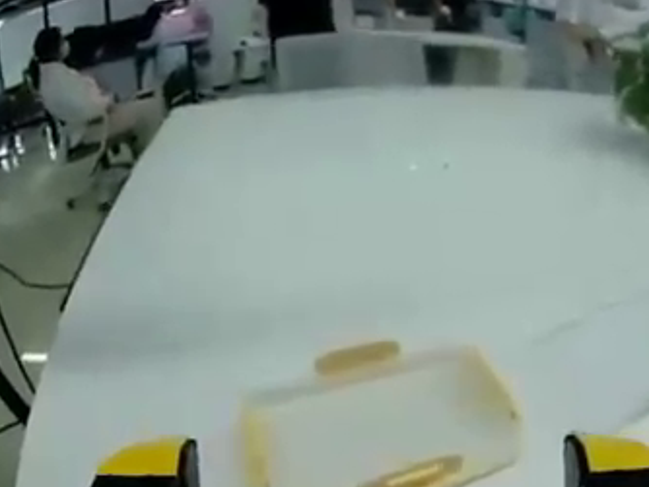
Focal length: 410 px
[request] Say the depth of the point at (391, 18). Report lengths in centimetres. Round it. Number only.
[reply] 389
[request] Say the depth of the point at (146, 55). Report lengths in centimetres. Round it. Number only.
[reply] 347
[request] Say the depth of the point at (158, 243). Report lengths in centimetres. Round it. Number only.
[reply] 51
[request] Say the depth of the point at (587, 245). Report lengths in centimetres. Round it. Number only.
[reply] 44
